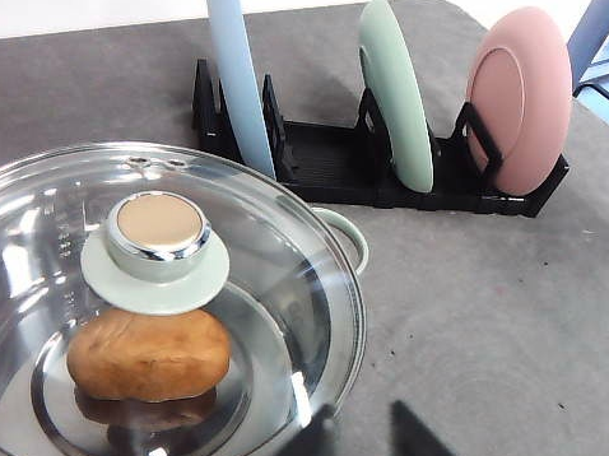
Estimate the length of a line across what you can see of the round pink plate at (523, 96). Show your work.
Physical size: about 19.4 cm
Opposite edges: (519, 9), (519, 195)
Size in the image = 195 - 9 = 186 px
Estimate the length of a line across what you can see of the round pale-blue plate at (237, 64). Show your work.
Physical size: about 3.0 cm
Opposite edges: (219, 81), (256, 74)
Size in the image = sqrt((256 - 219)^2 + (81 - 74)^2) = 38 px
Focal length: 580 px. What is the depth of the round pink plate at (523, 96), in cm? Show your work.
Depth = focal length * physical size / size in the image = 580 * 19.4 / 186 = 60.5 cm
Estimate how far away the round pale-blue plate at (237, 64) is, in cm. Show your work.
Depth = focal length * physical size / size in the image = 580 * 3.0 / 38 = 45.8 cm
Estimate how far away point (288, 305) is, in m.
0.425
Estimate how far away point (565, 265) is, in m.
0.683
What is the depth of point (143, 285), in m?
0.283
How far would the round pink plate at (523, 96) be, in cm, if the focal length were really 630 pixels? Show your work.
Depth = focal length * physical size / size in the image = 630 * 19.4 / 186 = 65.7 cm
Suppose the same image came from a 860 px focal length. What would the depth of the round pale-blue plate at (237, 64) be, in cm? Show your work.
Depth = focal length * physical size / size in the image = 860 * 3.0 / 38 = 67.9 cm
